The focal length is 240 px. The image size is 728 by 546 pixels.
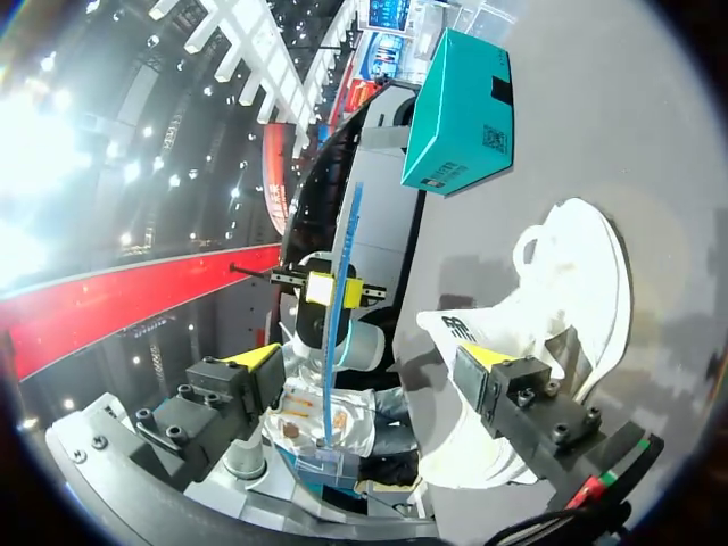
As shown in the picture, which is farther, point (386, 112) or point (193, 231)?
point (193, 231)

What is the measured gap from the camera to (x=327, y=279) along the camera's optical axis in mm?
187

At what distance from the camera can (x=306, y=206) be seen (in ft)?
8.591

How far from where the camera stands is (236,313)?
6.070 meters

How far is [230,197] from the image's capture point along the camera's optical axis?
5573mm

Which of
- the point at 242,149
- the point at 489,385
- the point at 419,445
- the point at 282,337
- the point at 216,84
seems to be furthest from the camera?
the point at 242,149

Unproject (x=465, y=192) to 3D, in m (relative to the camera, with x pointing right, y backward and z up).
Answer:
(0.231, -0.533, 0.166)

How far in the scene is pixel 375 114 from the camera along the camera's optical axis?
2453 mm

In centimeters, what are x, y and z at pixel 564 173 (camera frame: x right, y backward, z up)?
(23.3, -20.4, 10.5)

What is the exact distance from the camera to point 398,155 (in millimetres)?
2528

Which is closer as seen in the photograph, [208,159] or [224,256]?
[208,159]

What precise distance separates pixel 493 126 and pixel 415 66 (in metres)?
6.734

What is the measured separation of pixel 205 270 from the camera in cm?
500.6

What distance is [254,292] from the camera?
615.2cm

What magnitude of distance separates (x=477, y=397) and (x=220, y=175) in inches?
264.10

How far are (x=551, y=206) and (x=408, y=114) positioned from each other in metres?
2.786

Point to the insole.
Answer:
(589, 290)

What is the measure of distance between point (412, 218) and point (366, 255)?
0.648 m
